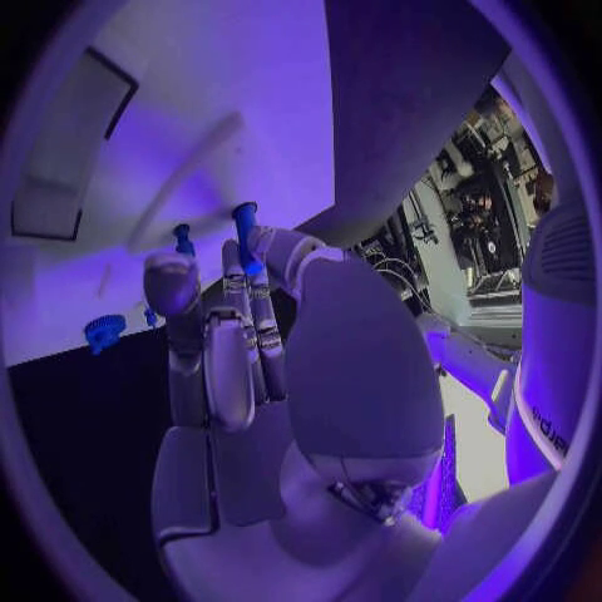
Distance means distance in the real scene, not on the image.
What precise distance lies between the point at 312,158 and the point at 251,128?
2.30 inches

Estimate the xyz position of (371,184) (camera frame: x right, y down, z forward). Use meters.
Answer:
(0.104, -0.129, 0.198)

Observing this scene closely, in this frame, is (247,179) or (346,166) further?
(346,166)

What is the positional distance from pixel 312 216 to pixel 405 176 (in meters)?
0.168

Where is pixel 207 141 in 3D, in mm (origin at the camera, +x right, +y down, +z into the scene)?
(-44, -63, 61)

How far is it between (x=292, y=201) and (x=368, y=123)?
0.090 metres

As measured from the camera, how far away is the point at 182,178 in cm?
6.9

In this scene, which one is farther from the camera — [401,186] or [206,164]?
[401,186]

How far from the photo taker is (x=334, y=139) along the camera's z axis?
102 millimetres

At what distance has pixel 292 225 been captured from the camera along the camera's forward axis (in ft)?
0.663

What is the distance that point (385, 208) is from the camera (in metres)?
0.322

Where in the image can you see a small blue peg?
(245, 228)

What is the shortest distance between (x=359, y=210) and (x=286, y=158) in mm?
213

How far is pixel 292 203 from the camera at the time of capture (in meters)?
0.158

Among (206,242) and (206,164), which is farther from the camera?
(206,242)

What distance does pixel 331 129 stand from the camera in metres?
0.092

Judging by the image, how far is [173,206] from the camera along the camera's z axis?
0.259 ft

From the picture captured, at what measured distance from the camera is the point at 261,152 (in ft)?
0.283
